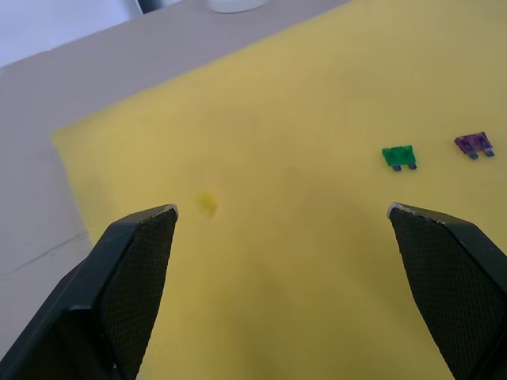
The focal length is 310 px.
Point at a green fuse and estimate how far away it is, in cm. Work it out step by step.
Pixel: (398, 156)
Edge pixels: (386, 160), (414, 157)
Apparent size = sqrt((414 - 386)**2 + (160 - 157)**2) = 28 px
Real size ~ 1.8 cm
Depth = focal length * real size / apparent size = 310 * 1.8 / 28 = 19.9 cm
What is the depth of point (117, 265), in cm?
6.2
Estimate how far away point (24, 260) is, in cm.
21.2
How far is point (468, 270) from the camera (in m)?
0.065
